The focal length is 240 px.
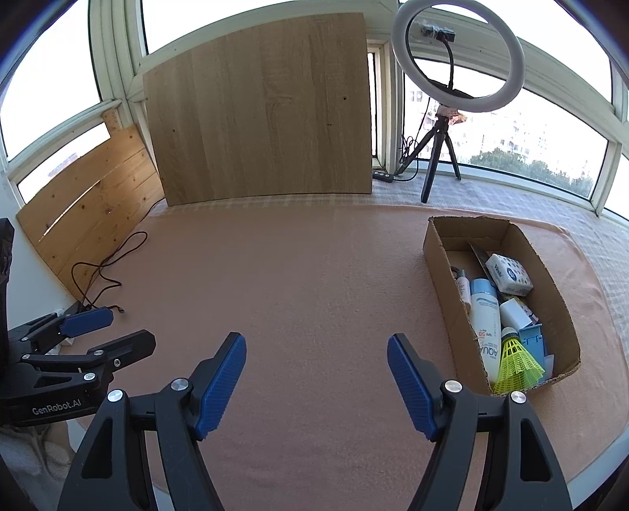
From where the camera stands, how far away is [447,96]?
0.323 meters

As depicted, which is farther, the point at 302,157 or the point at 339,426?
the point at 302,157

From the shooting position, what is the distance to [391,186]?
1.686ft

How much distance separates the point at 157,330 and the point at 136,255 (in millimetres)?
253

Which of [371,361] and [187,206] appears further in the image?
[187,206]

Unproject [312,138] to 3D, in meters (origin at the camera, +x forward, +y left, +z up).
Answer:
(0.439, 0.006, 0.274)

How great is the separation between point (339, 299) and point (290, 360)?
0.104 m

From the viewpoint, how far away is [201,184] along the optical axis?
53.5 centimetres

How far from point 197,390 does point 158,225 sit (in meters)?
0.602

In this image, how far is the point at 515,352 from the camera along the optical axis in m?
0.191

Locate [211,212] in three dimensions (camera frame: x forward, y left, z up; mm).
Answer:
(521, 245, 143)

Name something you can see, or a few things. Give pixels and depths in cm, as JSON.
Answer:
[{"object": "tripod", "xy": [433, 157], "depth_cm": 42.1}, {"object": "white spray bottle", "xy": [486, 315], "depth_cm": 23.3}, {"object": "yellow shuttlecock", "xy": [516, 360], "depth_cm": 17.6}, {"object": "long cardboard box", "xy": [439, 263], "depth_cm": 28.2}, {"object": "white tissue pack", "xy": [508, 274], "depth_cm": 24.6}, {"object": "wooden board", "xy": [262, 110], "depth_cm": 41.3}]

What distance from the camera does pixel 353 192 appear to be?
49.9cm

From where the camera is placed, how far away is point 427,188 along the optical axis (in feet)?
1.470

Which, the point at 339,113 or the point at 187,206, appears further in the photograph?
the point at 187,206

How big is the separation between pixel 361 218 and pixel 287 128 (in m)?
0.243

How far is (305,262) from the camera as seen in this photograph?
0.372m

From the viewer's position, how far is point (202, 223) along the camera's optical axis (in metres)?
0.491
